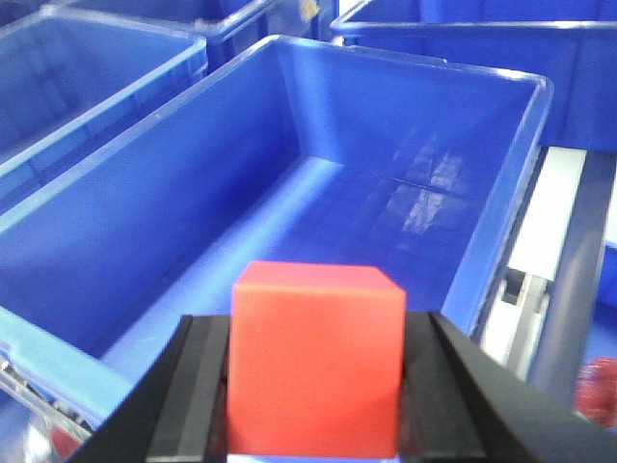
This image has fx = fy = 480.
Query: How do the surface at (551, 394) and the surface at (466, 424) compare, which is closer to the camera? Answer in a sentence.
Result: The nearer to the camera, of the surface at (551, 394) and the surface at (466, 424), is the surface at (466, 424).
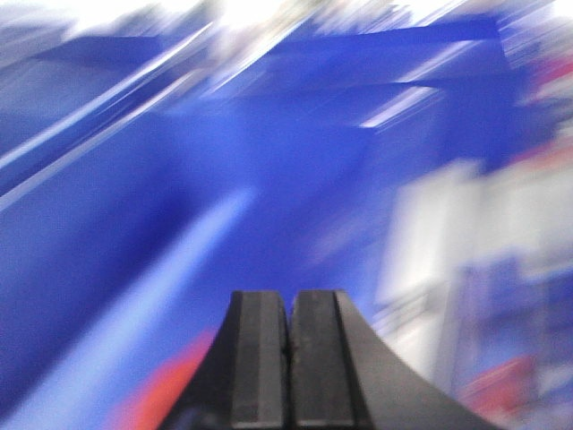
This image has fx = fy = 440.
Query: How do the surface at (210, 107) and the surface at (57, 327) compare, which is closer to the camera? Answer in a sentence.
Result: The nearer to the camera, of the surface at (210, 107) and the surface at (57, 327), is the surface at (57, 327).
